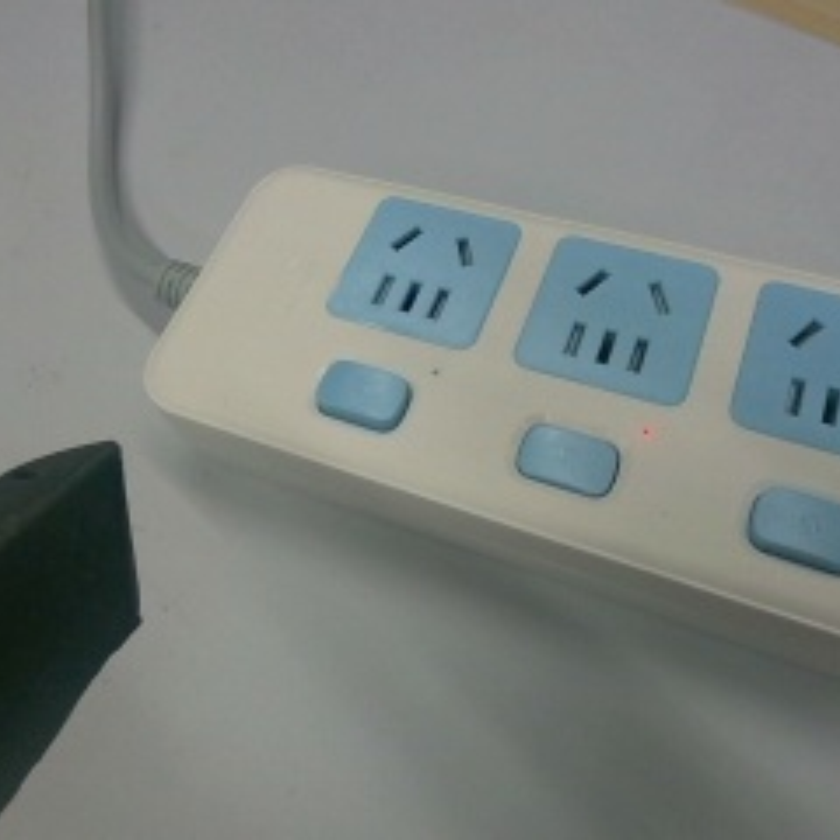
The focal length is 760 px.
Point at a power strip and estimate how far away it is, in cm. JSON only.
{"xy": [617, 404], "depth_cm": 14.4}
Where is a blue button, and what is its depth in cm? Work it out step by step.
Location: (565, 460)
Edges: (524, 446), (614, 473)
Size in the image = sqrt((614 - 524)^2 + (473 - 446)^2) = 94 px
Real size ≈ 1.7 cm
Depth = focal length * real size / size in the image = 760 * 1.7 / 94 = 13.7 cm
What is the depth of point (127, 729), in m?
0.157
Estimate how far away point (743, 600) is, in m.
0.127
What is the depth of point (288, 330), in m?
0.162
